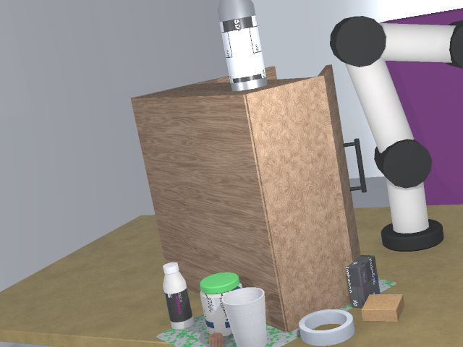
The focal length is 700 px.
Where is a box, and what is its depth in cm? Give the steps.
Pixel: (383, 308)
Endpoints: (362, 307), (402, 307)
Apparent size = 402 - 362 = 40 px
Actual size ≈ 7.2 cm
Distance from the camera = focal length * actual size / apparent size = 700 * 7.2 / 40 = 126.0 cm
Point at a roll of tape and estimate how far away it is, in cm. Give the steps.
Pixel: (327, 335)
Endpoints: (300, 331), (353, 323)
Apparent size = sqrt((353 - 300)^2 + (331 - 323)^2) = 54 px
Actual size ≈ 9.4 cm
Distance from the camera = focal length * actual size / apparent size = 700 * 9.4 / 54 = 121.9 cm
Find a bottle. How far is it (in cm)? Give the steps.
Pixel: (176, 297)
Endpoints: (170, 263), (183, 328)
Apparent size = sqrt((183 - 170)^2 + (328 - 263)^2) = 66 px
Actual size ≈ 13.4 cm
Distance from the camera = focal length * actual size / apparent size = 700 * 13.4 / 66 = 142.1 cm
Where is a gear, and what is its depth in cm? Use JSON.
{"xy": [216, 340], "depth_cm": 128.7}
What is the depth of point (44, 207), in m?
4.104
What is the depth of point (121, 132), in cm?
475.3
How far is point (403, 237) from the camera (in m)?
1.589
